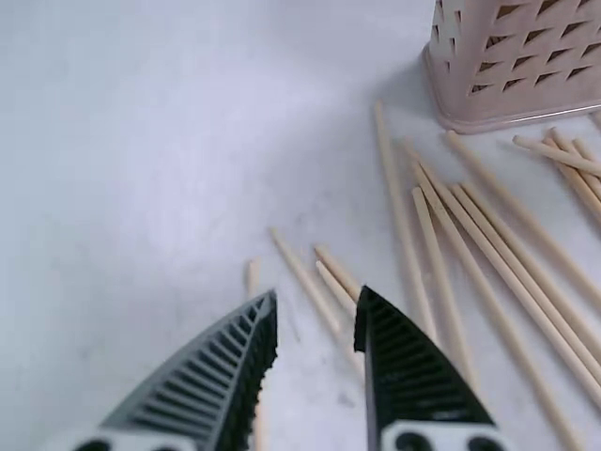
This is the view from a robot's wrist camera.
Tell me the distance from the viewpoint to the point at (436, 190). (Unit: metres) 0.21 m or so.
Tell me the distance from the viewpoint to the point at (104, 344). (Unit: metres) 0.21 m or so.
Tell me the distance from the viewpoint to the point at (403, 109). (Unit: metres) 0.23 m or so.
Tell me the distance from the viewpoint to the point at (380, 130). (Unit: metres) 0.22 m or so.
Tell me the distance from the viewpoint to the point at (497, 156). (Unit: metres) 0.21 m or so.
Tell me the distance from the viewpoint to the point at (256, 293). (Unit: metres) 0.21 m or so.
